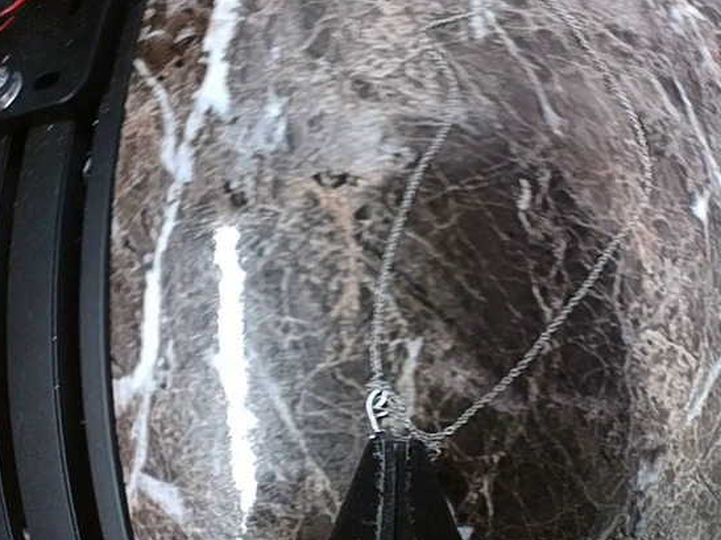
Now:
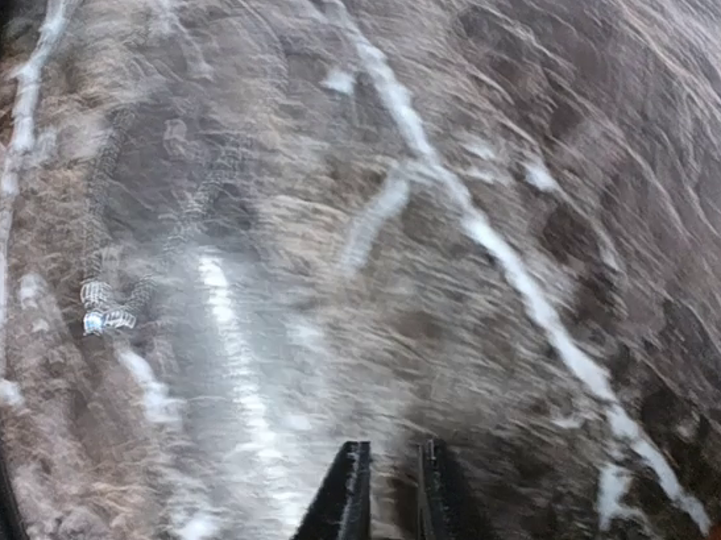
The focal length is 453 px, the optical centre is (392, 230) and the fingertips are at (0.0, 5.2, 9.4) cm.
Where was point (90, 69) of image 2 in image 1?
[354, 33]
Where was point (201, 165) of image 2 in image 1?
[559, 260]
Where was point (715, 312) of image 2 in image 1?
out of view
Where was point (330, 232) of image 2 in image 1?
[681, 377]
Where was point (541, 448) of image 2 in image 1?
out of view
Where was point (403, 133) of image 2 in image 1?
out of view
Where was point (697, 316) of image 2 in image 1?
out of view
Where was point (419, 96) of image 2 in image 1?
out of view
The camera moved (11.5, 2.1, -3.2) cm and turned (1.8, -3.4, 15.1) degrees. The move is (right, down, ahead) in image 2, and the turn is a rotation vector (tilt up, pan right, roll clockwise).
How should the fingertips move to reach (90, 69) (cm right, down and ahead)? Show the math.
Same point in image 1: (354, 33)
Lens distortion: too large to triangulate
Depth ≈ 16.2 cm
Right of the camera ≈ -13.5 cm
Down from the camera ≈ -7.2 cm
Offset = (right, down, depth) − fingertips = (-13.5, -7.2, 16.2) − (0.0, 5.2, 9.4) = (-13.5, -12.4, 6.8) cm
Would closing now pinch that exact spot? no
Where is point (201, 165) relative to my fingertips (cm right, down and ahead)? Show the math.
Same point in image 1: (559, 260)
Lens distortion: noticeable, but triangulation still works here
Corrected for the turn = (559, 260) rotated by (-1.8, 3.4, -15.1) degrees = (594, 226)
Parallax in x = 594 − 201 = 393 px
Pixels from centre = 594 − 392 = 202 px
Depth = (focal length × move right − pixels from centre × move ahead) / parallax = (453 × 11.5 − 202 × (-3.2)) / 393 = (5209.5 − (-646.4)) / 393 = 5855.9 / 393 = 14.9 cm
Right of the camera ≈ -6.8 cm
Down from the camera ≈ -2.3 cm
Offset = (right, down, depth) − fingertips = (-6.8, -2.3, 14.9) − (0.0, 5.2, 9.4) = (-6.8, -7.5, 5.5) cm
Would closing now pinch that exact spot? no
